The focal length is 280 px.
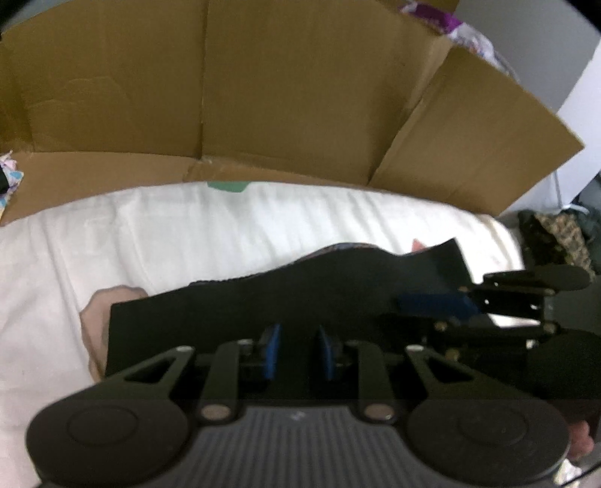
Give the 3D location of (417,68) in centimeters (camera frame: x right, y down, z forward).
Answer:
(10.9, -18.2, 18.9)

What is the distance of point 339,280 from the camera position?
8.20 inches

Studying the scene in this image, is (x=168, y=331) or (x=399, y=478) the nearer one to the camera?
(x=399, y=478)

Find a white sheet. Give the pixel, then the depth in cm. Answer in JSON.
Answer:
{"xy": [188, 232], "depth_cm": 23.5}

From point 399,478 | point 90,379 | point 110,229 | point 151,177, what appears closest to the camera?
point 399,478

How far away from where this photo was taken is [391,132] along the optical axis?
0.260 metres

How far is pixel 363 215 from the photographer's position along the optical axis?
0.289 m

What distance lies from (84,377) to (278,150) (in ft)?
0.953

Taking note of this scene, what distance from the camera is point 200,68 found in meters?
0.195

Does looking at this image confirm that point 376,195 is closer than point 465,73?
No

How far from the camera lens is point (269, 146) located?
28.1 cm

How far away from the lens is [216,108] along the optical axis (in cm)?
23.4

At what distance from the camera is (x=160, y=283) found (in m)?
0.206

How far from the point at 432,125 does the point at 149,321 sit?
1.055 ft

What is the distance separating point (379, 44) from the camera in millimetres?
171

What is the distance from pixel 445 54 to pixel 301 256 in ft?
0.789

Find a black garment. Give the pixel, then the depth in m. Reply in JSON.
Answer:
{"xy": [300, 292], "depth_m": 0.197}

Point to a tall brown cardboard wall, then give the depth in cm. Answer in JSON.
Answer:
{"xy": [281, 94], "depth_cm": 22.2}

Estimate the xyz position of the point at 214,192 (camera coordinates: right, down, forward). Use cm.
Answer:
(-8.6, -7.3, 26.3)

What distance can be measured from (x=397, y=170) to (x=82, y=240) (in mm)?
357
